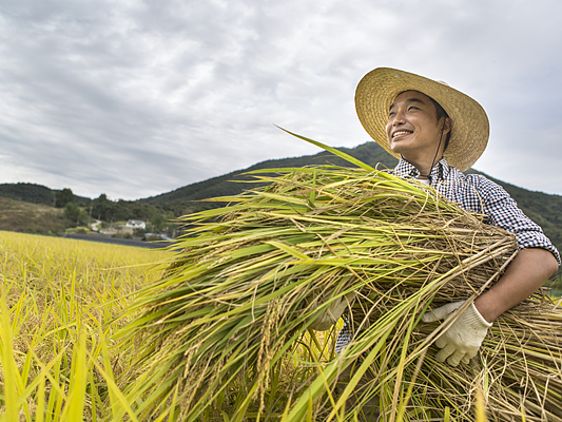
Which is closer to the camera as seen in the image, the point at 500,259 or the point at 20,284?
the point at 500,259

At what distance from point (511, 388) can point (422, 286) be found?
54cm

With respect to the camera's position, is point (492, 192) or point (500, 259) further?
point (492, 192)

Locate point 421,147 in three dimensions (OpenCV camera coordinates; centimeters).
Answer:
(94, -43, 194)

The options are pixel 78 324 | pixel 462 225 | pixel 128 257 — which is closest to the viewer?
pixel 462 225

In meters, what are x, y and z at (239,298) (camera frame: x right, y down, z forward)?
(-0.11, 0.24, 0.79)

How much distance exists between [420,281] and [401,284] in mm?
79

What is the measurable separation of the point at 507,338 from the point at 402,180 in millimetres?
728

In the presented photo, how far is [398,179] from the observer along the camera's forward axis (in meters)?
1.09

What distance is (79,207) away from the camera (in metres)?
64.7

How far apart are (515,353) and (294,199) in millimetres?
1025

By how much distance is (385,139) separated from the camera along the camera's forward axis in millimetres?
2627

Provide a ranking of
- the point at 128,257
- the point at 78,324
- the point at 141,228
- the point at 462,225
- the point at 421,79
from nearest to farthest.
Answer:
the point at 462,225 → the point at 78,324 → the point at 421,79 → the point at 128,257 → the point at 141,228

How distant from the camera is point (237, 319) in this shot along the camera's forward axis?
0.82 m

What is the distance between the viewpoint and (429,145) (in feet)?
6.44

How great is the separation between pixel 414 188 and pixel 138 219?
80.6 m

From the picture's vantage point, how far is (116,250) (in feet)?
24.2

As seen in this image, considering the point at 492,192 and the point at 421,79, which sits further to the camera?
the point at 421,79

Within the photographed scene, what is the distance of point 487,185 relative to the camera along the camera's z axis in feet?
5.14

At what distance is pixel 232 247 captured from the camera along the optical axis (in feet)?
2.96

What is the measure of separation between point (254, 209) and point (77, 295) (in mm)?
1978

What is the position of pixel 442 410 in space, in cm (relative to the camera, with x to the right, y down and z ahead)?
(59, 73, 105)

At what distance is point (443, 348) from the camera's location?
111 cm
